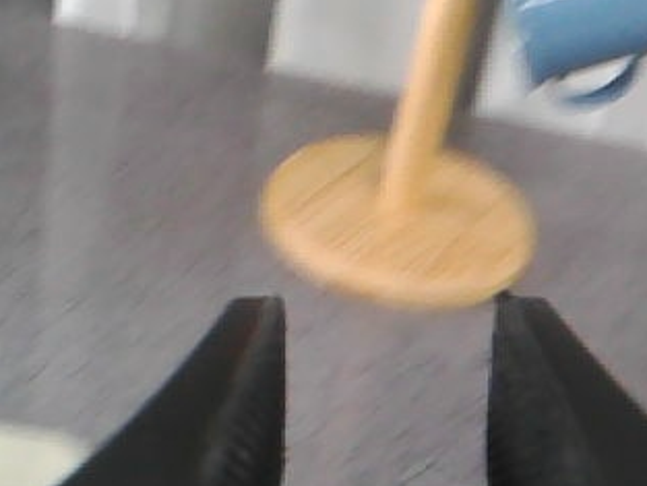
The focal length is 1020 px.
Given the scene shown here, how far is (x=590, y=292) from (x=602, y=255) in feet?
0.12

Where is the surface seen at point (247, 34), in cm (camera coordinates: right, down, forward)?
(-5.0, -13.4, 64.9)

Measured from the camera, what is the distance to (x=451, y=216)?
1.617 ft

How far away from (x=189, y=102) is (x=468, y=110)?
173 mm

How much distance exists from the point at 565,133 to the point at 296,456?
333mm

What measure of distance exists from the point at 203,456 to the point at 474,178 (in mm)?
457

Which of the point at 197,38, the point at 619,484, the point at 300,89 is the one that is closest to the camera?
the point at 619,484

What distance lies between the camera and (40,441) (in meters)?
0.24

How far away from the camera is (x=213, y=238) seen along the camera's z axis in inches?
18.34

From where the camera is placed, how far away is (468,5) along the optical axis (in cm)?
43.5

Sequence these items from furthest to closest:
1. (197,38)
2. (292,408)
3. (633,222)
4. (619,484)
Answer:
(197,38) > (633,222) > (292,408) > (619,484)

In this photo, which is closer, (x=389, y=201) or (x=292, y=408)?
(x=292, y=408)

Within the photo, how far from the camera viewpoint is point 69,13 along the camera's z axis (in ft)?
2.11

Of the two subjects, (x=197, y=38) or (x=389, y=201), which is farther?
(x=197, y=38)

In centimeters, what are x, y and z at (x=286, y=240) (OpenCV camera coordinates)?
(-1.7, -0.1, 46.1)

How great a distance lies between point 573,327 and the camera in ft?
1.49

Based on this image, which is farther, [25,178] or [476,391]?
[25,178]

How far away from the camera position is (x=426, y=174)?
483 mm

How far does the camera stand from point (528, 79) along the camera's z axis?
431 mm

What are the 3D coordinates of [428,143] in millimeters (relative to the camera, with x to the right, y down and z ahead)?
(49, -46, 472)

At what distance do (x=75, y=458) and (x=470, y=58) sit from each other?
44.1 cm

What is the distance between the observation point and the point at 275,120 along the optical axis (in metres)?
0.57
